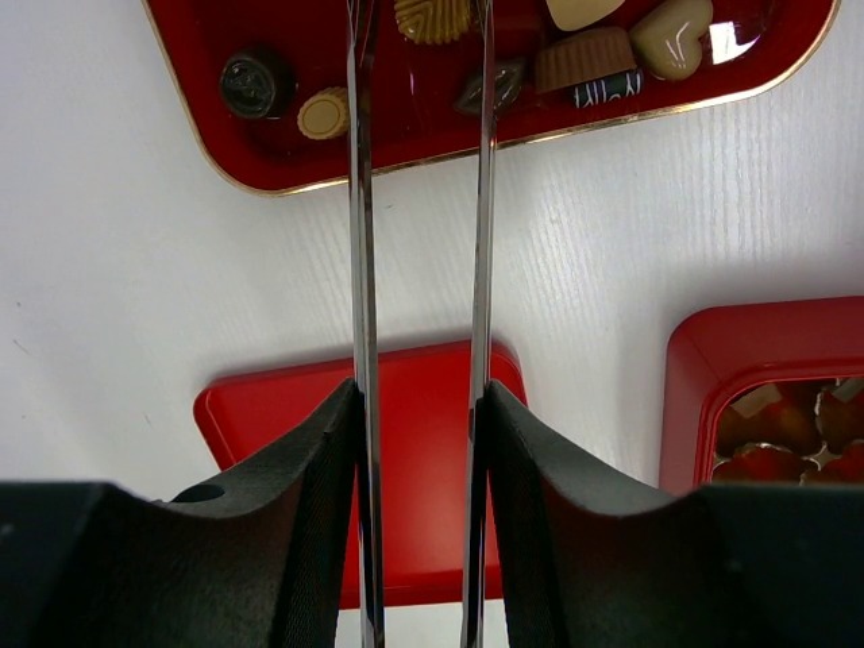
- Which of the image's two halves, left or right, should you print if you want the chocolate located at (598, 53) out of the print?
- left
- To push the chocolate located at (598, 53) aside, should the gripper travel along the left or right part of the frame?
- right
